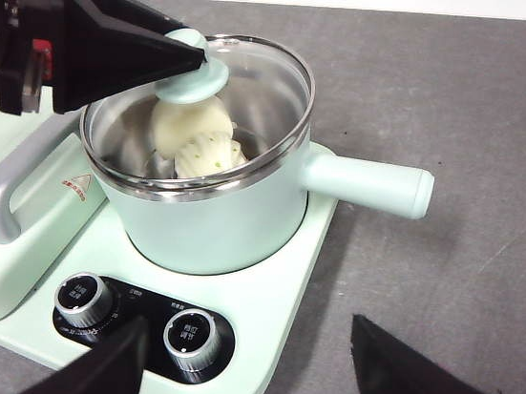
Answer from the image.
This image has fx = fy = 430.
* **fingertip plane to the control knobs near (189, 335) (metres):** 0.117
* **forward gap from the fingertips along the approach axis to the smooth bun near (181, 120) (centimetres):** 22.6
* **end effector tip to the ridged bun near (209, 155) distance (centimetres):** 19.2
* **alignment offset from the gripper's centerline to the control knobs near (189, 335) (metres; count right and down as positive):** [-0.036, 0.084]
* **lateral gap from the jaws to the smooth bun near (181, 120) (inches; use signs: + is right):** -1.9
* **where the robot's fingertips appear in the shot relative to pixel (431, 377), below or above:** above
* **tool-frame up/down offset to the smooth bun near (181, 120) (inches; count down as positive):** -1.2
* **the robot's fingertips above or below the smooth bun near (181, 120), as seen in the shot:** below
